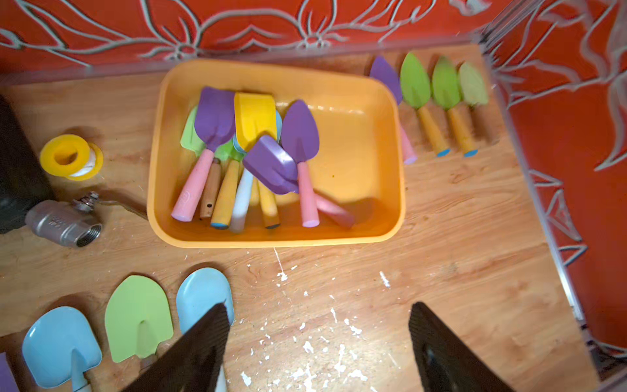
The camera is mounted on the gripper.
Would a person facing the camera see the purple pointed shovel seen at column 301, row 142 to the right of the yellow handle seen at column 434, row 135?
yes
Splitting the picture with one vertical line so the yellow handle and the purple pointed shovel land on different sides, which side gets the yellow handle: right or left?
right
